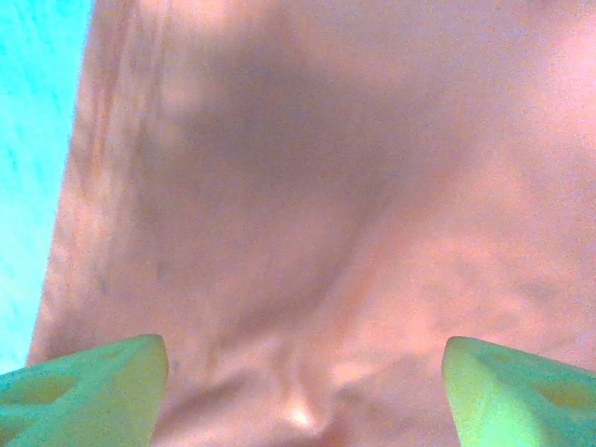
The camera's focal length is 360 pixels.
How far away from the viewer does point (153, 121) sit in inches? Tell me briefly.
Along the camera's viewing axis, point (153, 121) is 6.9 inches out.
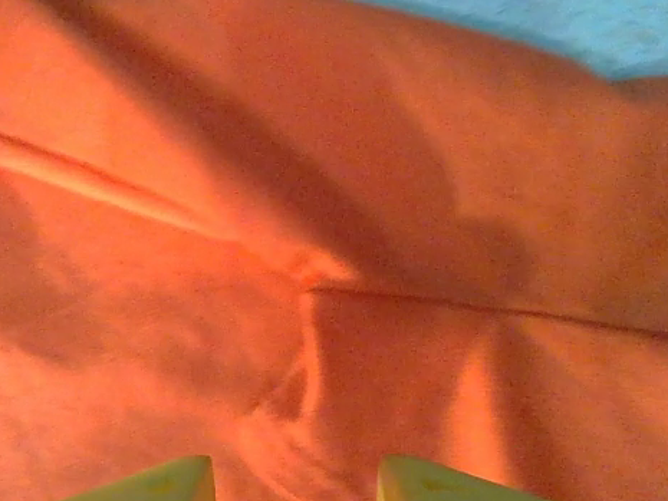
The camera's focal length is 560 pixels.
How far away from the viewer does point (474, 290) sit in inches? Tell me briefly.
Along the camera's viewing axis, point (474, 290) is 7.0 inches out.
